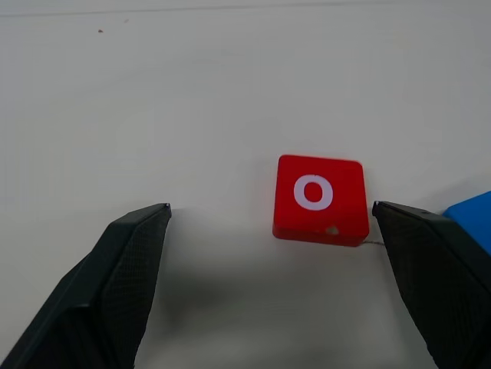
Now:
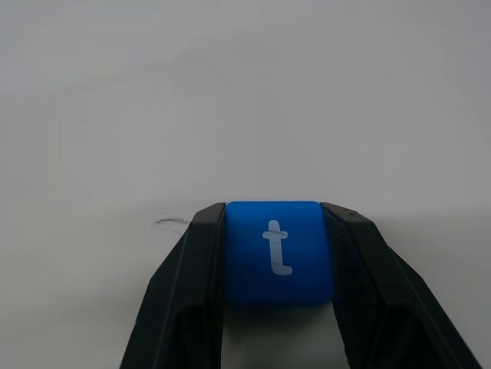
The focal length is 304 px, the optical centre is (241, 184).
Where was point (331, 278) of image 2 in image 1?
on the gripper
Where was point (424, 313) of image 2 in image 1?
on the gripper
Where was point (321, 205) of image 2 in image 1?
on the gripper
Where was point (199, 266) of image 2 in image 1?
on the gripper
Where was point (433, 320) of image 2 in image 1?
on the gripper
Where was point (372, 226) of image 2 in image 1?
on the gripper
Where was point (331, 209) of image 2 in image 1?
on the gripper
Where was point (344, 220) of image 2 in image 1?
on the gripper
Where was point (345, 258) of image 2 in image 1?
on the gripper
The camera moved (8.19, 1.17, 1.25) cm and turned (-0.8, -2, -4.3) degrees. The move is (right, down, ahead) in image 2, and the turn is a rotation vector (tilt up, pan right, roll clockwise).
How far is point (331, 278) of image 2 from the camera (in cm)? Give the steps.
Same point in image 1: it moves with the camera, so can't triangulate
Depth ≈ 8.4 cm
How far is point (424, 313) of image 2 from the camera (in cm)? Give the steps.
Same point in image 1: it moves with the camera, so can't triangulate
Depth ≈ 5.8 cm
